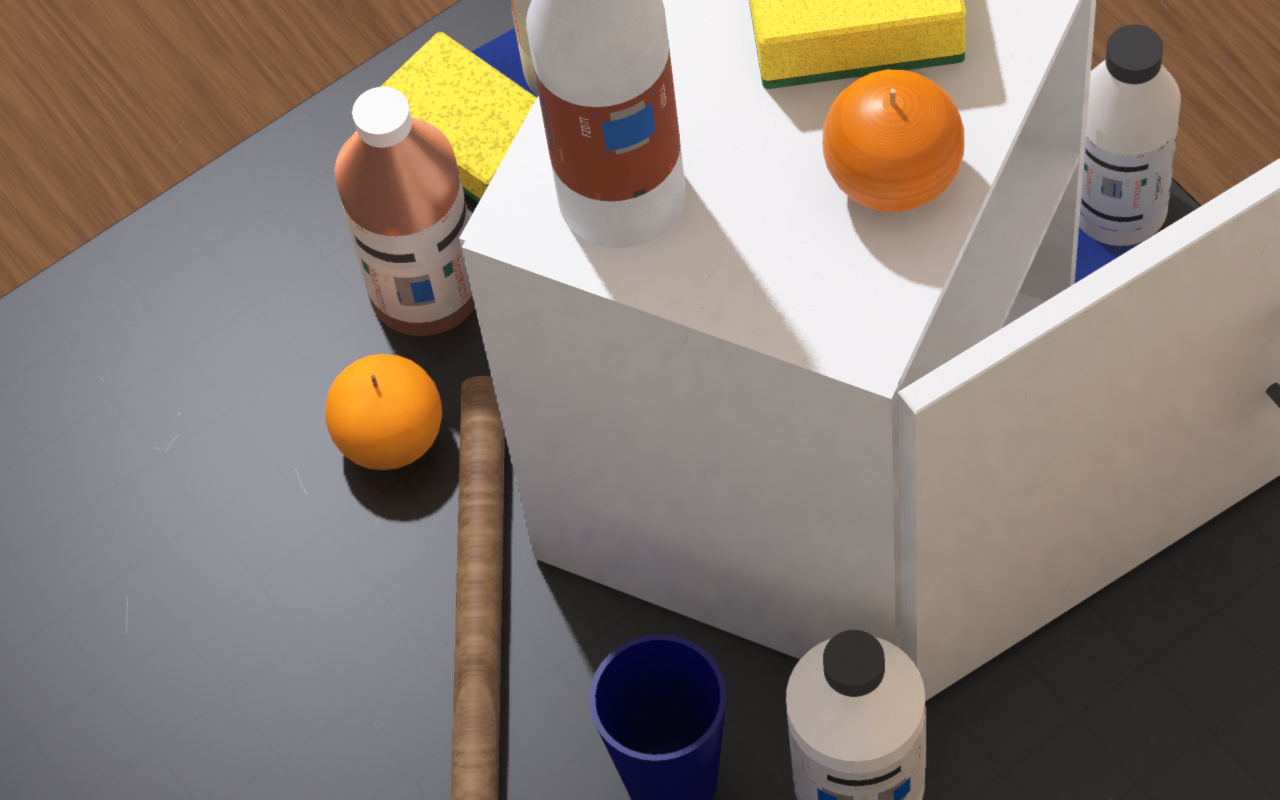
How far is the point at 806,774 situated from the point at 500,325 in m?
0.285

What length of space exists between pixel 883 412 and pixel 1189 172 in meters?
1.226

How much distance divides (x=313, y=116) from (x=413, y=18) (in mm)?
830

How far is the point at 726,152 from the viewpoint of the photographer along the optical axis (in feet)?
5.012

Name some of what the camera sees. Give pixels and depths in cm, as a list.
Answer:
- cup [661, 717]: 171.2 cm

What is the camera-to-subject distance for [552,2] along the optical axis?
1371 mm

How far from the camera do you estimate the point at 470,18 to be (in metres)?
1.979

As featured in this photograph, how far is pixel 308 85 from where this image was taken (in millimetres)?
2743

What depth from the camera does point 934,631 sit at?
1663 millimetres

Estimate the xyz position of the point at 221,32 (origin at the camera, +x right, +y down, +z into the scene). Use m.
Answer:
(-0.356, -0.313, 2.777)

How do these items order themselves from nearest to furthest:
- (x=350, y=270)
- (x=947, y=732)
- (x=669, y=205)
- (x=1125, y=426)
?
(x=669, y=205) < (x=1125, y=426) < (x=947, y=732) < (x=350, y=270)

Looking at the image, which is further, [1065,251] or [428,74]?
[428,74]

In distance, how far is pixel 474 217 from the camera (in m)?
1.520

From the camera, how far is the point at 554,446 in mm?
1656

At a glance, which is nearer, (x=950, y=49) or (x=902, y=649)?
(x=950, y=49)

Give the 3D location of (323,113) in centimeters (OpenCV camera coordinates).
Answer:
(-18.9, -17.1, 195.3)

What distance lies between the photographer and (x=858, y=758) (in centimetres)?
160.7

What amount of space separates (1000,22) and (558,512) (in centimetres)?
36.5
